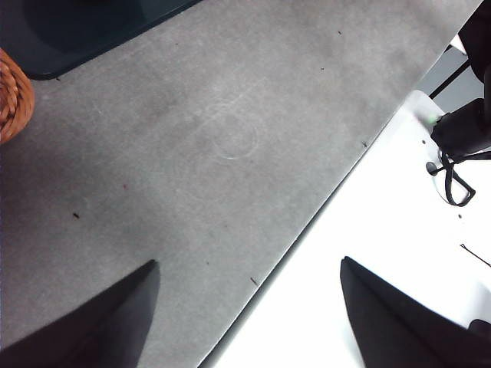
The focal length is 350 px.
In this wrist-cam shot, is the wicker basket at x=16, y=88 on the left or the right side of the fingers?

left

How much approach distance remains between the fingertips and the wicker basket (cm)? Round it.

13 centimeters

Where does the wicker basket lie vertically with respect to the gripper's line of approach, according to the wrist camera (cm)? Round it.

5 centimeters up

